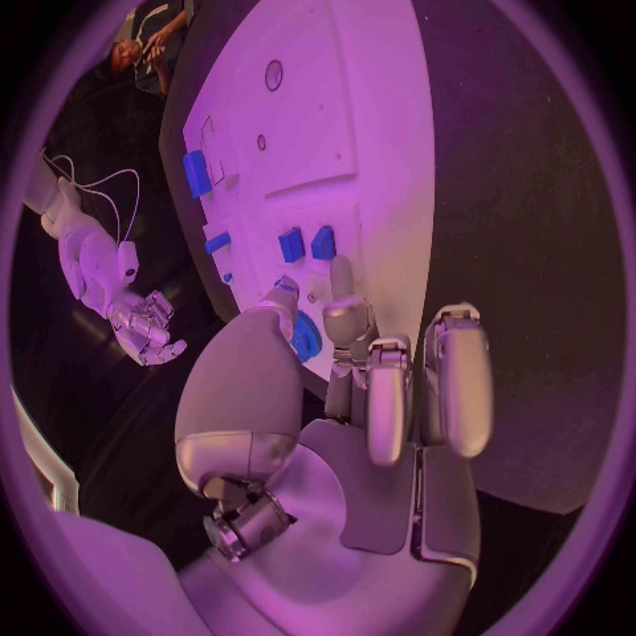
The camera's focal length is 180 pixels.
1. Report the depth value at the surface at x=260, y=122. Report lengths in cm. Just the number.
12.1
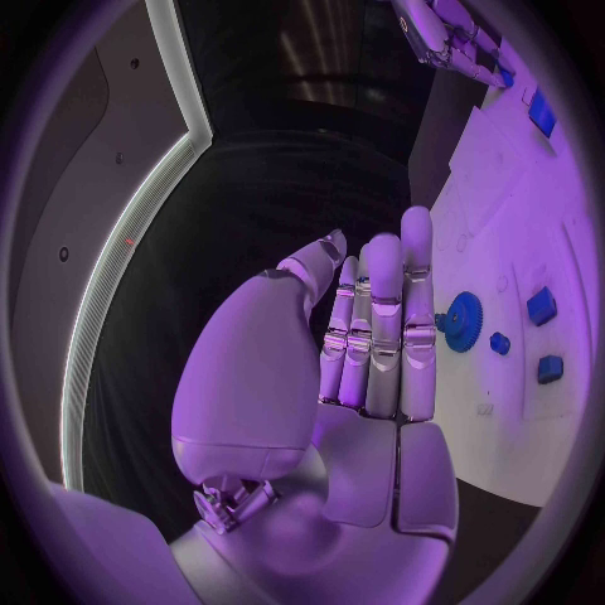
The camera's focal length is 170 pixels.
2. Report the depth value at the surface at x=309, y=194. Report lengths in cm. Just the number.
72.3
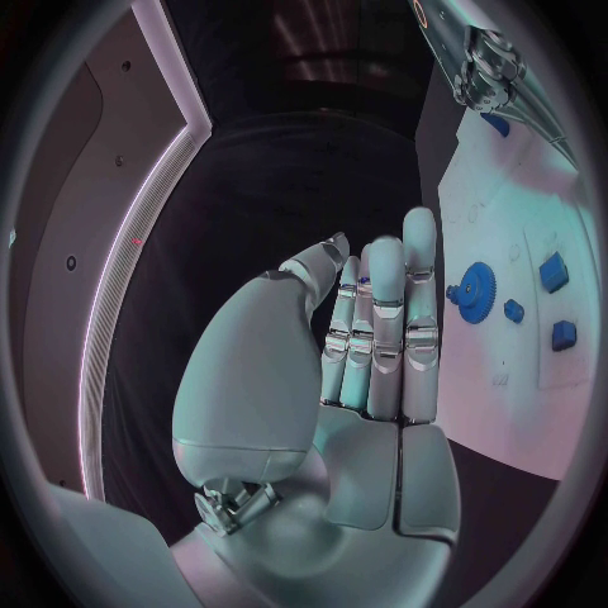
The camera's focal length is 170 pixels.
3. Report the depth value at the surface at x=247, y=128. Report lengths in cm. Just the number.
91.9
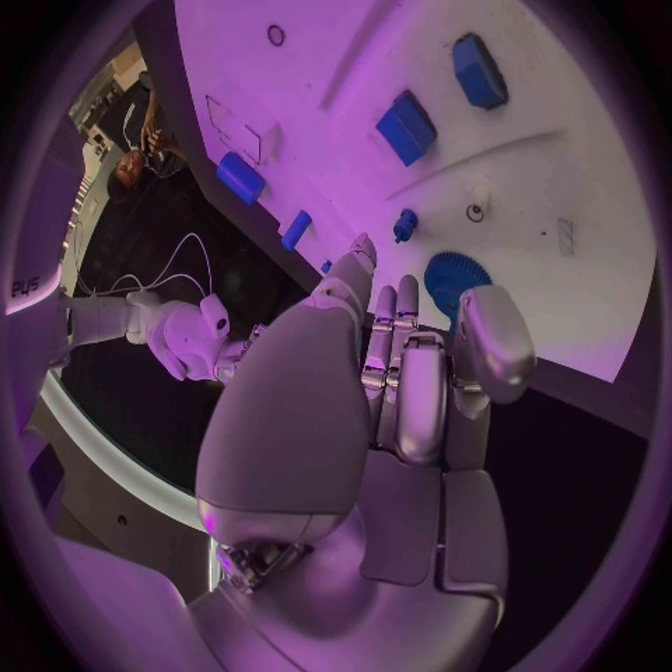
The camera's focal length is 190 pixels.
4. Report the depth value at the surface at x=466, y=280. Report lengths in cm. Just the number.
11.8
